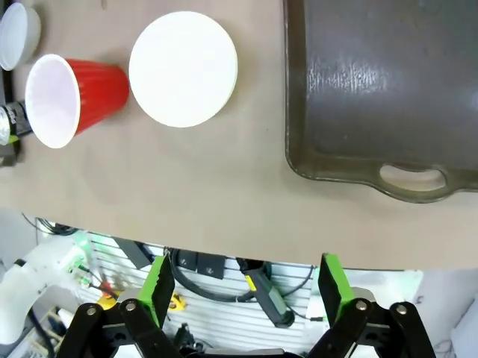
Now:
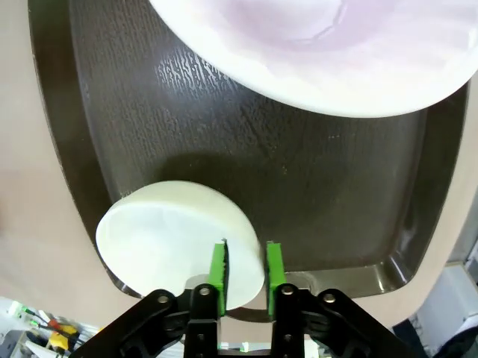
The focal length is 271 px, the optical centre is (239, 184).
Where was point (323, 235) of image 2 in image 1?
[455, 128]
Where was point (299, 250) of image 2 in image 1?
[439, 140]
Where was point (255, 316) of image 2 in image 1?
[410, 196]
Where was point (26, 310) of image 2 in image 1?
[79, 266]
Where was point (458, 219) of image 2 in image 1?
out of view
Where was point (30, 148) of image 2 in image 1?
[229, 25]
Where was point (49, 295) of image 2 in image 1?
[157, 208]
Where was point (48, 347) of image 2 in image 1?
hidden
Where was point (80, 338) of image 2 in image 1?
hidden
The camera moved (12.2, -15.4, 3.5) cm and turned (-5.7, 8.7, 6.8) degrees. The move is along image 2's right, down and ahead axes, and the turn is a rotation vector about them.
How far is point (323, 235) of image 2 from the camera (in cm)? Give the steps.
In image 1: (455, 128)
Lens distortion: too large to triangulate
Depth by eye ≈ 21.5 cm
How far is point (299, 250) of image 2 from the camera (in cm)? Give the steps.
In image 1: (439, 140)
Lens distortion: too large to triangulate
Depth by eye ≈ 22.5 cm
